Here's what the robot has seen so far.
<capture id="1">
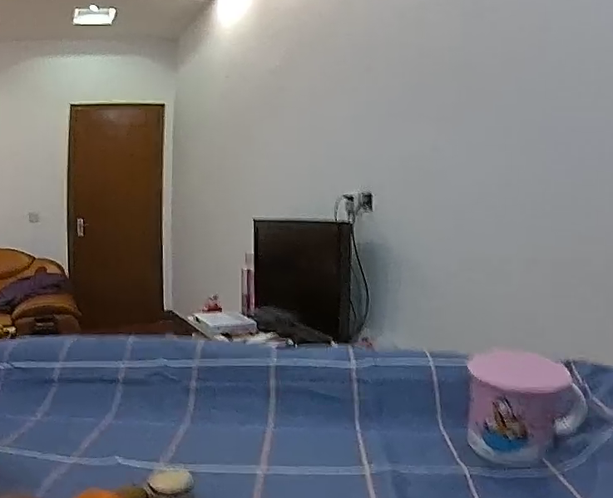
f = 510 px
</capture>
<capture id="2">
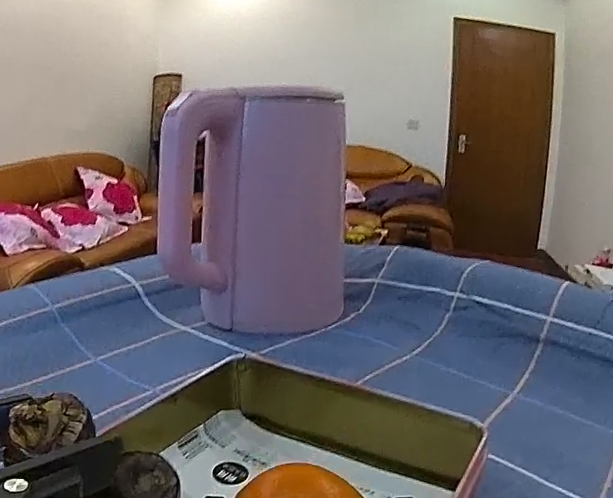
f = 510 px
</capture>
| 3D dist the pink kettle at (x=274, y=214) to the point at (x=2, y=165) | 2746 mm |
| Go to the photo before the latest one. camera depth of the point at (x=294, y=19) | 2454 mm |
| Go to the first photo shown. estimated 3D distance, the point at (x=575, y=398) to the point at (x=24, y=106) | 4700 mm |
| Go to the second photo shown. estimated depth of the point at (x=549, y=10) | 3814 mm |
